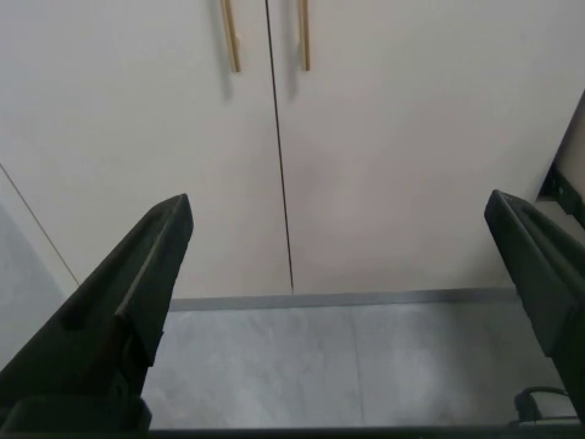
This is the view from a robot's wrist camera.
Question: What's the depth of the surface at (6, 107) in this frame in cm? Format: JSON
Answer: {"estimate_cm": 52.5}

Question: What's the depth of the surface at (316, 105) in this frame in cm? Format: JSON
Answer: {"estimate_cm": 52.8}

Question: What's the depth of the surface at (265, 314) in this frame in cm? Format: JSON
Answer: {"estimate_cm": 91.3}

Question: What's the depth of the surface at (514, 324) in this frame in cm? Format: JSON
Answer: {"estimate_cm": 84.0}

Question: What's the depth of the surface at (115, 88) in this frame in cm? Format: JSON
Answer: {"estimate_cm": 51.0}

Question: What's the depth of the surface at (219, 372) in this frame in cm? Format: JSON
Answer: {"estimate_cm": 81.4}

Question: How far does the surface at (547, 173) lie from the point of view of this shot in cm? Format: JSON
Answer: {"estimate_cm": 61.9}

